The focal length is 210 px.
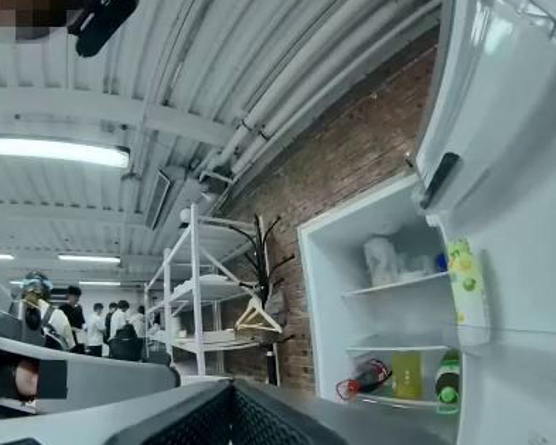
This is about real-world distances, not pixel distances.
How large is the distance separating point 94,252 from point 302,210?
4.631 metres

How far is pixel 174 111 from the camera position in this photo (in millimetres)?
1711

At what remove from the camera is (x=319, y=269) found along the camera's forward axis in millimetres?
752

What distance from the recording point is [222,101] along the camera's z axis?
69.85 inches

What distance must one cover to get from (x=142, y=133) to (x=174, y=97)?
53.0cm

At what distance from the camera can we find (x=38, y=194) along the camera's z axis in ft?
6.579

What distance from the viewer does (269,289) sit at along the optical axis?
1.073 m

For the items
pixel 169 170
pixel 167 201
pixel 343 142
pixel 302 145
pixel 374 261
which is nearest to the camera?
pixel 374 261

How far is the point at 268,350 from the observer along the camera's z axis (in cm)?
101.4

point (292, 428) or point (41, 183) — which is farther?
point (41, 183)

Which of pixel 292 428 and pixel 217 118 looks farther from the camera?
pixel 217 118

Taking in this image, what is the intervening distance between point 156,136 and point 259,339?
2103 mm

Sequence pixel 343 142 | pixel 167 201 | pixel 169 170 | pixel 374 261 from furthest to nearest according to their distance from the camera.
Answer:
pixel 167 201 > pixel 169 170 > pixel 343 142 > pixel 374 261

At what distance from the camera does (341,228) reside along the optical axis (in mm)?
755

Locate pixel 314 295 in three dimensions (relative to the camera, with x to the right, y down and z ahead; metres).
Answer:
(0.128, 0.237, 0.691)

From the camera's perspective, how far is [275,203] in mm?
1860

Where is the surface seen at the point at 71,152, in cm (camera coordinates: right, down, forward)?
(-164.6, -69.3, 129.1)

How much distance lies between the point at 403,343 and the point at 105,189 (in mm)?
3501

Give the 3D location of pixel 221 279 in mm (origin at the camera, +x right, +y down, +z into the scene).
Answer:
(-394, 399, 1430)

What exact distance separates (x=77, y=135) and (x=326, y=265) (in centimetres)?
248.8

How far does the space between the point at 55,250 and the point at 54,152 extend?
3.431 meters

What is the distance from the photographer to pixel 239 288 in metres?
1.611

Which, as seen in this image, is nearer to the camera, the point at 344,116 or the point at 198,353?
the point at 198,353
